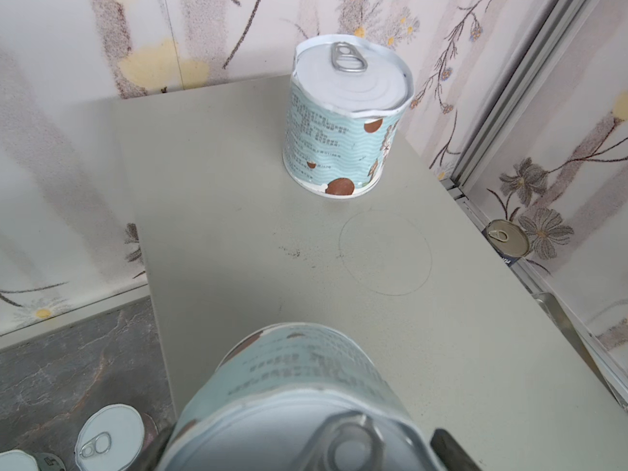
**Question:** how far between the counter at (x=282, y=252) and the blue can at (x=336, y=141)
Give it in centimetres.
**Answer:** ~6.8 cm

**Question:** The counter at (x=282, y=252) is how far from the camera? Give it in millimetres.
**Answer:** ~195 mm

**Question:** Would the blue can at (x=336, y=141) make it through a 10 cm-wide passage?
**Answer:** yes

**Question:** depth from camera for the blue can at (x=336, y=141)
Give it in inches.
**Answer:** ~7.3 in

